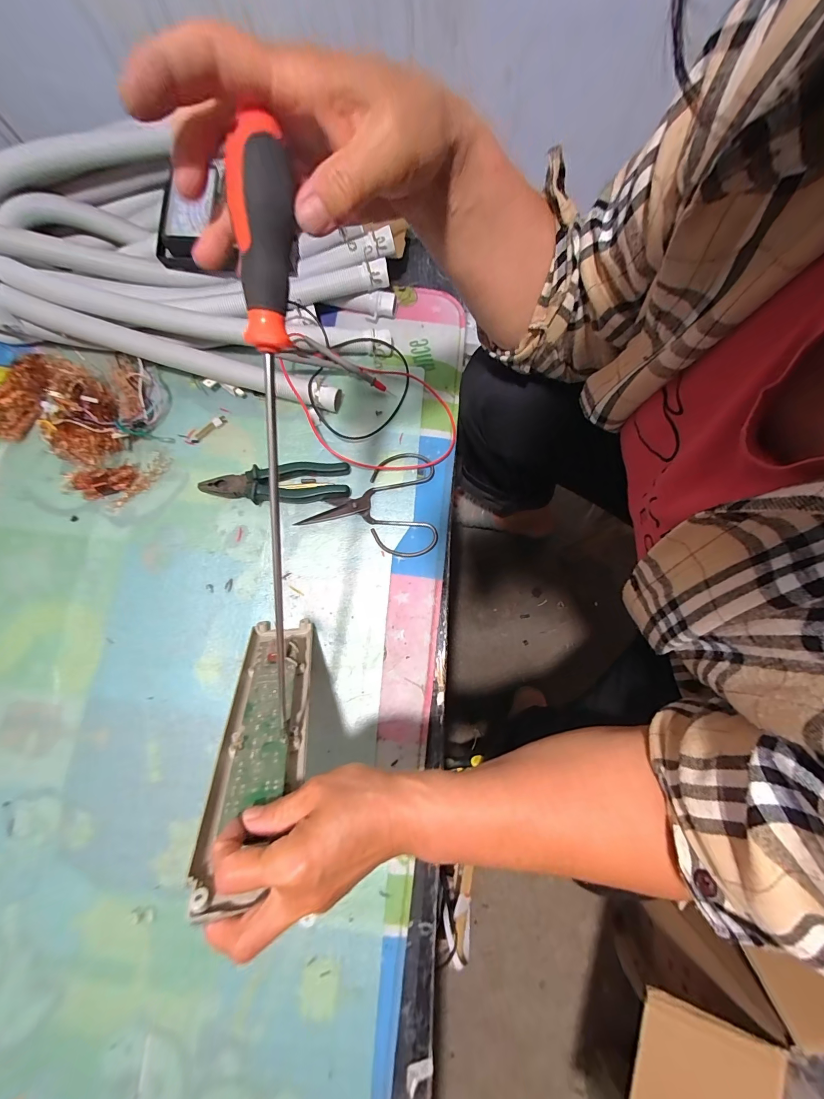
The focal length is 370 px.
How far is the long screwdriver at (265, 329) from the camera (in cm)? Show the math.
Opposite edges: (281, 129), (281, 718)
True size across the line of sight ≈ 39.7 cm
Size in pixels = 718 − 129 = 589 px
Depth = focal length × true size ÷ size in pixels = 370 × 39.7 ÷ 589 = 24.9 cm
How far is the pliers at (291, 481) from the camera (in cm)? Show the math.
Opposite edges: (198, 489), (349, 486)
True size across the line of sight ≈ 20.5 cm
Size in pixels = √((349 − 198)² + (489 − 486)²) = 151 px
Depth = focal length × true size ÷ size in pixels = 370 × 20.5 ÷ 151 = 50.2 cm
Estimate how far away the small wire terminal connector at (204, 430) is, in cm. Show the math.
Opposite edges: (188, 441), (225, 417)
True size across the line of sight ≈ 6.4 cm
Size in pixels = √((225 − 188)² + (441 − 417)²) = 44 px
Depth = focal length × true size ÷ size in pixels = 370 × 6.4 ÷ 44 = 53.8 cm
